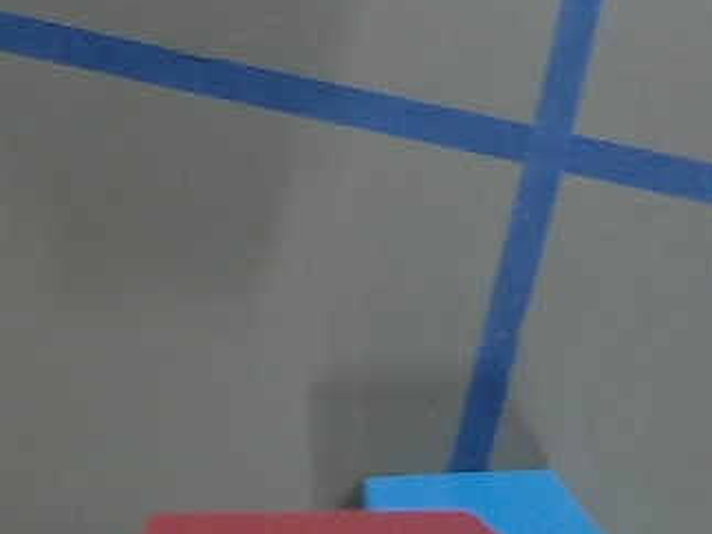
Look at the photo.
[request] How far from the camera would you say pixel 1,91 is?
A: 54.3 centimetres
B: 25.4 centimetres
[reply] B
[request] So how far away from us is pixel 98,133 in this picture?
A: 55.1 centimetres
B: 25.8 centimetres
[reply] B
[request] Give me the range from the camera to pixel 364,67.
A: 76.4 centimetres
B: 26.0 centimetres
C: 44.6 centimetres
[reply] B
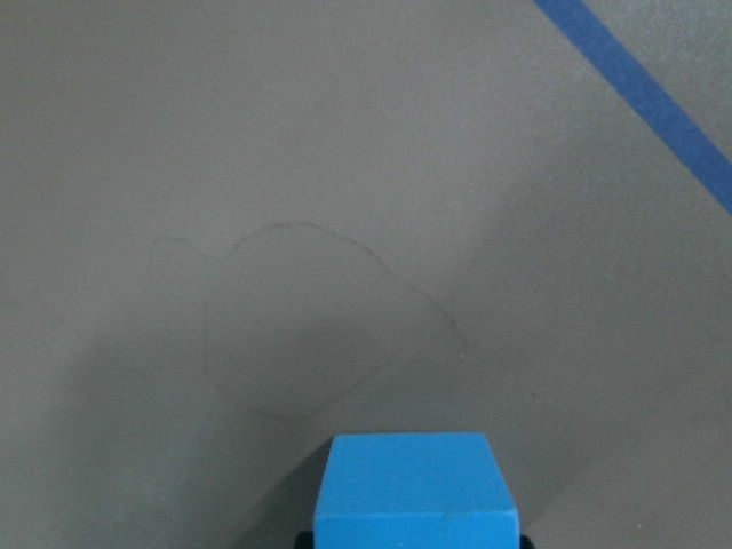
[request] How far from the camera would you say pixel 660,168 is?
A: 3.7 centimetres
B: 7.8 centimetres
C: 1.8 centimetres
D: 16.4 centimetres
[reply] D
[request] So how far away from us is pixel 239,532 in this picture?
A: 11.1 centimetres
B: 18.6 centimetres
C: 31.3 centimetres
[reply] B
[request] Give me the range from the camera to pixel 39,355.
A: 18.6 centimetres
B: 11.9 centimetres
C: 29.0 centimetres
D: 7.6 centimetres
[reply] A
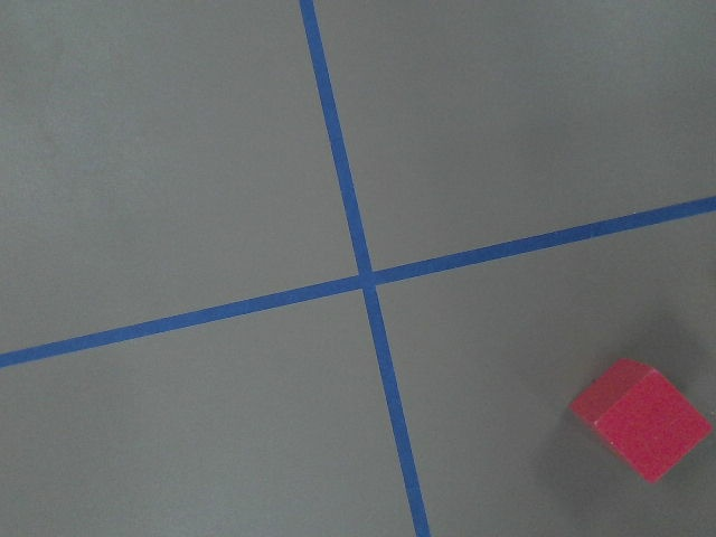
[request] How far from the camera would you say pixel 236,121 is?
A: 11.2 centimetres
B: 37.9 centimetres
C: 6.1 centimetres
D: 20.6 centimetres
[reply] B
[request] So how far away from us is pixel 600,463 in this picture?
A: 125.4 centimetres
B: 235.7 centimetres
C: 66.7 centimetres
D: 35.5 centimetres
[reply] D
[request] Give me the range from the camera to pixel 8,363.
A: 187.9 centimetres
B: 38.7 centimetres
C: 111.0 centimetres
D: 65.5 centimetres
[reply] B
